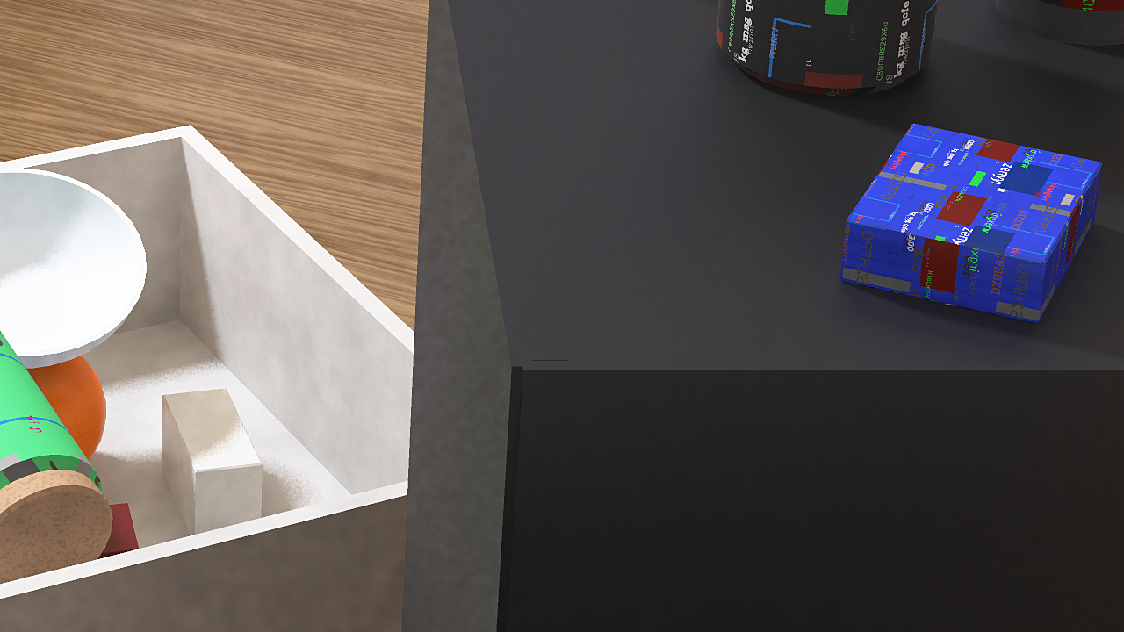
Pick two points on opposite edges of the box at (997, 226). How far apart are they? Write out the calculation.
Physical span ≈ 8.1 cm
Endpoints: (861, 197), (1080, 245)
Span in the image = √((1080 − 861)² + (245 − 197)²) = 224 px
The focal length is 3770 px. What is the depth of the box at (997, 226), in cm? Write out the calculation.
Distance = focal length × physical span / span in the image = 3770 × 8.1 / 224 = 136.3 cm
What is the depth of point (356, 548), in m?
1.784
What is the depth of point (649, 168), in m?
1.376
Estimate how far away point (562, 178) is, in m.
1.365
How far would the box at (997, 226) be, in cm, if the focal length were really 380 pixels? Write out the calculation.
Distance = focal length × physical span / span in the image = 380 × 8.1 / 224 = 13.7 cm
